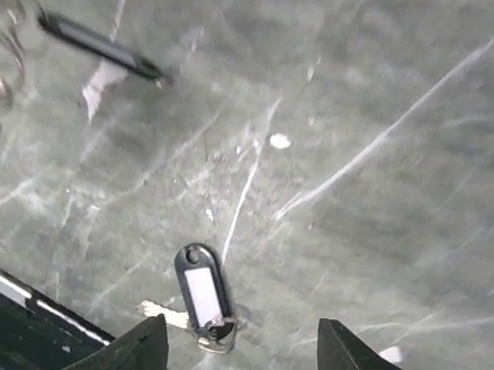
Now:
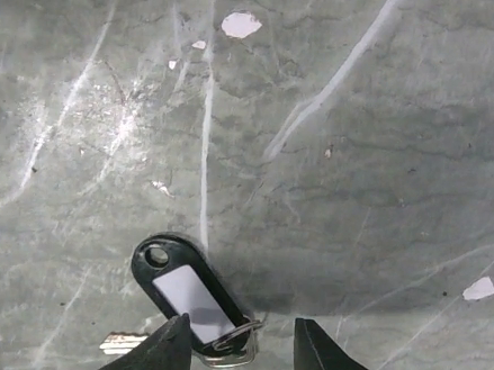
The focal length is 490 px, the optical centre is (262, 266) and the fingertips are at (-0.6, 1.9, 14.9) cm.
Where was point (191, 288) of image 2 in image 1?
[205, 285]
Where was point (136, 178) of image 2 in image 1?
[198, 205]
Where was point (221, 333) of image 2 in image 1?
[215, 323]
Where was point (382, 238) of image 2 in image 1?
[331, 294]
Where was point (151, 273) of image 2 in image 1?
[185, 266]
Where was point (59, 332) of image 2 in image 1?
[116, 287]
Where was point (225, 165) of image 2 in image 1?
[249, 214]
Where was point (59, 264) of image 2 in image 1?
[135, 242]
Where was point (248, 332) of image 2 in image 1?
[230, 329]
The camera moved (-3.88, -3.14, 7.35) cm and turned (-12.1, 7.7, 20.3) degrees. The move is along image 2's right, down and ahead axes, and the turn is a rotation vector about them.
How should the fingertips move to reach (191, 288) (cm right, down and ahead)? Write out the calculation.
In image 1: (205, 285)
Lens distortion: small
Corrected for the turn = (205, 285) rotated by (12.1, -7.7, -20.3) degrees = (129, 213)
Parallax in y = 213 − 288 = -75 px
Pixels from centre = 213 − 266 = -53 px
Depth = (focal length × move down − pixels from centre × move ahead) ÷ parallax = (490 × (-3.14) − (-53) × 7.35) ÷ (-75) = (-1538.6 − (-389.55)) ÷ (-75) = -1149.05 ÷ (-75) = 15.3 cm
Right of the camera = (x − centre x) × depth ÷ focal length = (191 − 262) × 15.3 ÷ 490 = -2.2 cm
Down from the camera = (y − centre y) × depth ÷ focal length = (288 − 266) × 15.3 ÷ 490 = 0.7 cm
Offset = (right, down, depth) − fingertips = (-2.2, 0.7, 15.3) − (-0.6, 1.9, 14.9) = (-1.6, -1.2, 0.4) cm
Between the fingers? maybe
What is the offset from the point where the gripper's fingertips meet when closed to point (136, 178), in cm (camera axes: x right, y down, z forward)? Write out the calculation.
In image 1: (198, 205)
Lens distortion: small
Corrected for the turn = (198, 205) rotated by (12.1, -7.7, -20.3) degrees = (88, 135)
Parallax in x = 88 − 136 = -48 px
Pixels from centre = 88 − 262 = -174 px
Depth = (focal length × move right − pixels from centre × move ahead) ÷ parallax = (490 × (-3.88) − (-174) × 7.35) ÷ (-48) = (-1901.2 − (-1278.9)) ÷ (-48) = -622.3 ÷ (-48) = 13.0 cm
Right of the camera = (x − centre x) × depth ÷ focal length = (136 − 262) × 13.0 ÷ 490 = -3.3 cm
Down from the camera = (y − centre y) × depth ÷ focal length = (178 − 266) × 13.0 ÷ 490 = -2.3 cm
Offset = (right, down, depth) − fingertips = (-3.3, -2.3, 13.0) − (-0.6, 1.9, 14.9) = (-2.7, -4.2, -1.9) cm
Between the fingers? no
